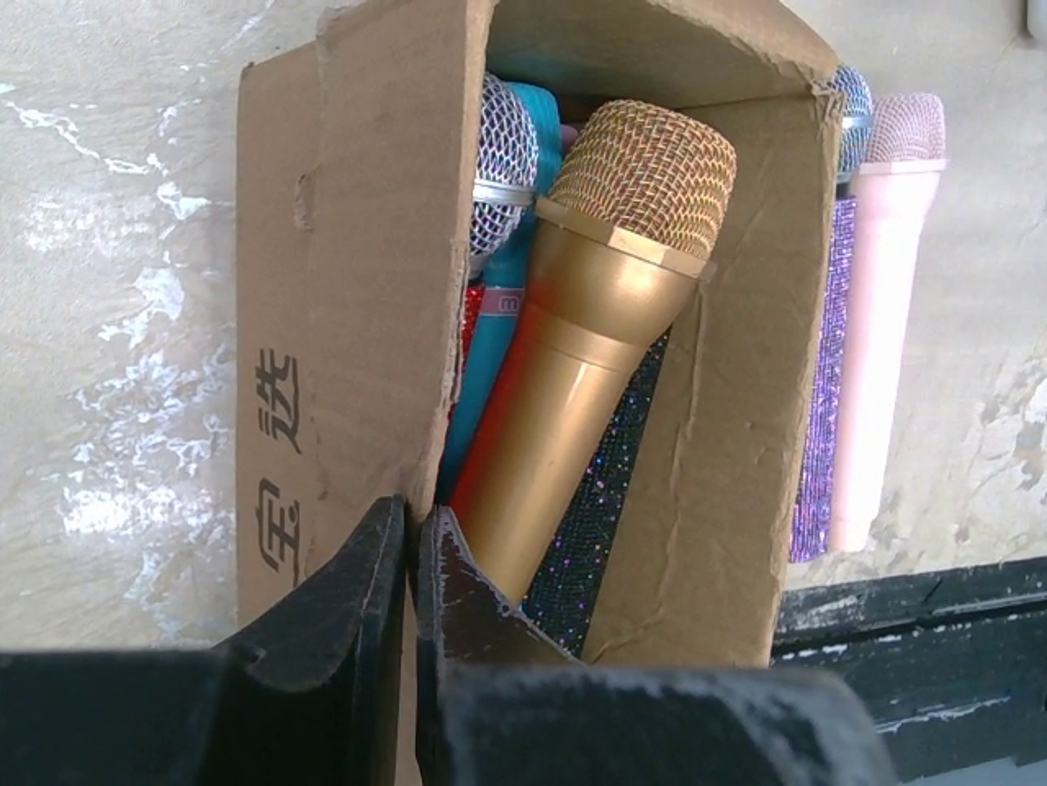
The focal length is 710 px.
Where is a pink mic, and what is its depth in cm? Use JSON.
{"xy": [898, 176], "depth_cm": 31.8}
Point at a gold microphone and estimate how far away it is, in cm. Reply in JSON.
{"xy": [633, 208], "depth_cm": 17.9}
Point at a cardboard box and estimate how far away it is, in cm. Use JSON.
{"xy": [359, 105], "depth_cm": 15.4}
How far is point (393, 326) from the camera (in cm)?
14.6
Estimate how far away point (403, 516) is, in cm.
13.0
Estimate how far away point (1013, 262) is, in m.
0.413
